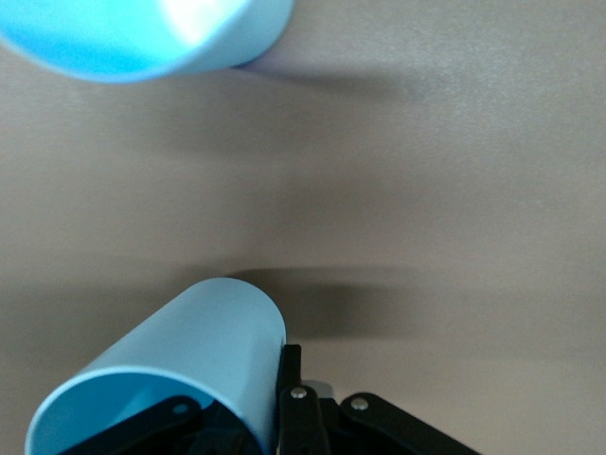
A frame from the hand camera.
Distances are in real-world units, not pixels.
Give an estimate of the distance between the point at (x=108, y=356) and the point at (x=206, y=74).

114 mm

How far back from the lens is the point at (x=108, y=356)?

110 mm

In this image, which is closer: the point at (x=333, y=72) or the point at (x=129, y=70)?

the point at (x=129, y=70)

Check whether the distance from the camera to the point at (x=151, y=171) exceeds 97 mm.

yes

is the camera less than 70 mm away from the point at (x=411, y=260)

no

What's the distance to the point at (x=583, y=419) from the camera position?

191 mm

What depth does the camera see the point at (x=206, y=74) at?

154 mm

